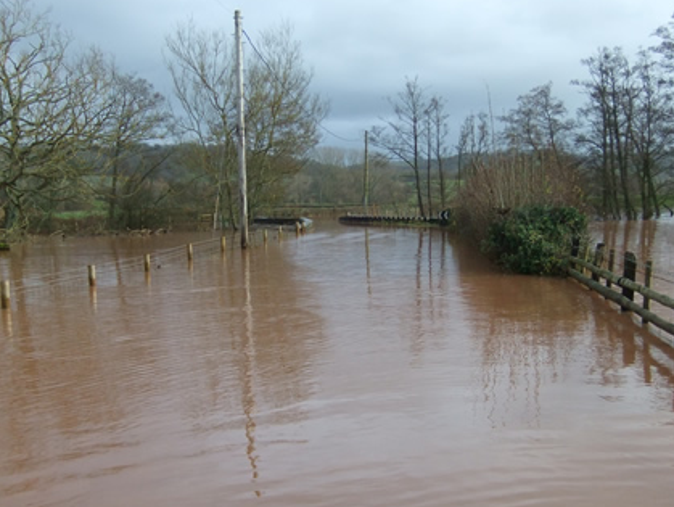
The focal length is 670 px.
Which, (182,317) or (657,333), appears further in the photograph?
(182,317)

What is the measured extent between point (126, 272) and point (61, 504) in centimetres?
1664

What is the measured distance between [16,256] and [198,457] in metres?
28.0

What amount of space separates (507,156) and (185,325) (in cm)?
1392

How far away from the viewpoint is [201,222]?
47783mm

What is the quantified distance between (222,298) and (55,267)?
12224mm

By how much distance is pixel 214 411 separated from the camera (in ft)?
20.9

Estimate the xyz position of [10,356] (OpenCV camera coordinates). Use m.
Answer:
(-4.46, 1.41, 9.34)

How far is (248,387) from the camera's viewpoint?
7.21 metres

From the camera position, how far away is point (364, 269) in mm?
19948

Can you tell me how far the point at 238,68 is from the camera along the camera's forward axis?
25582 millimetres

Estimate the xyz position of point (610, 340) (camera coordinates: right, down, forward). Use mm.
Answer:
(3771, 1198, 9054)

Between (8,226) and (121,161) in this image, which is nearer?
(8,226)

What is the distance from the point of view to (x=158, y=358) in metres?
8.79

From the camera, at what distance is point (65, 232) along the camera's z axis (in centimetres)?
4439

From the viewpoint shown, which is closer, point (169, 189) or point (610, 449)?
point (610, 449)

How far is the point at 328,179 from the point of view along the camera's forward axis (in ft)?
250

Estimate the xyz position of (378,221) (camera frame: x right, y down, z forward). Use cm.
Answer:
(324, -247, 5147)

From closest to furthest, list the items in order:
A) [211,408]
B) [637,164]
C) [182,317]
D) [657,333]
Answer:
[211,408], [657,333], [182,317], [637,164]

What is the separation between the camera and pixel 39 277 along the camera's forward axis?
2051 cm

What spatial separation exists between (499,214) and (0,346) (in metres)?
12.9

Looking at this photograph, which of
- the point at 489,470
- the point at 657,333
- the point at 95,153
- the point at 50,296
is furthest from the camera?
the point at 95,153

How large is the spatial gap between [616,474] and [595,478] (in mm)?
185
